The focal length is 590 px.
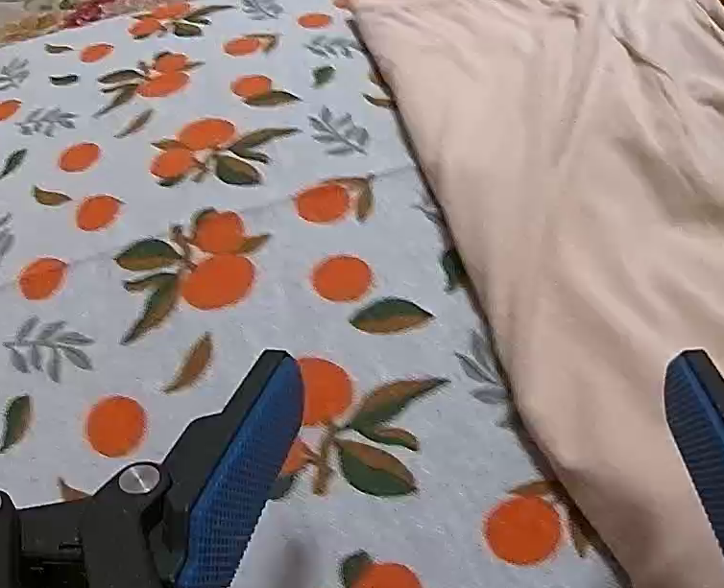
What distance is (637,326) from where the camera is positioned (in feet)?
0.60

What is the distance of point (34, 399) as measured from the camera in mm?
170

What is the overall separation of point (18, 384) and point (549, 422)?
169mm

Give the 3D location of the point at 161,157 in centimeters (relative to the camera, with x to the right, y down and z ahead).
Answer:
(-8.8, -5.5, 24.1)

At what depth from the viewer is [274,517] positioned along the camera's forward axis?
0.15m

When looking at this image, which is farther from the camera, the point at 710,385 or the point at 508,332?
the point at 508,332

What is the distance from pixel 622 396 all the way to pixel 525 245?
69 mm

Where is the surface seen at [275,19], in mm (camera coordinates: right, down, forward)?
(-56, -157, 320)

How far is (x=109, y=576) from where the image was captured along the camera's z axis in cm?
6.5

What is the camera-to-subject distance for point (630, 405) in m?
0.16

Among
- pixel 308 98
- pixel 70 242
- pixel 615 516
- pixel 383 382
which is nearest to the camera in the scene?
pixel 615 516

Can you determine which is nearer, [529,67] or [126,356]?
[126,356]

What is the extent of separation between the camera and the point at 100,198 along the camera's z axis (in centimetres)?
22.6

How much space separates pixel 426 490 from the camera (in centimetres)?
15.8

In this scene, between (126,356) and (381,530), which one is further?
(126,356)

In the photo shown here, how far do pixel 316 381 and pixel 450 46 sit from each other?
20.9 cm

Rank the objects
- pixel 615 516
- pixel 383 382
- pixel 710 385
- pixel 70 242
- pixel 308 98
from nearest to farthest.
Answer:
1. pixel 710 385
2. pixel 615 516
3. pixel 383 382
4. pixel 70 242
5. pixel 308 98

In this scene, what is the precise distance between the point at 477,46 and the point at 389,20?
5.4 cm

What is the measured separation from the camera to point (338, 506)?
0.15m

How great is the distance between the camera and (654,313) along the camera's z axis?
0.19 metres

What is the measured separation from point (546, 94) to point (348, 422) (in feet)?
0.62

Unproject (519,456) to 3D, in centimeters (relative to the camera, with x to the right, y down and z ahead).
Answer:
(4.4, 4.8, 16.3)

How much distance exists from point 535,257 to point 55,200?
7.68 inches
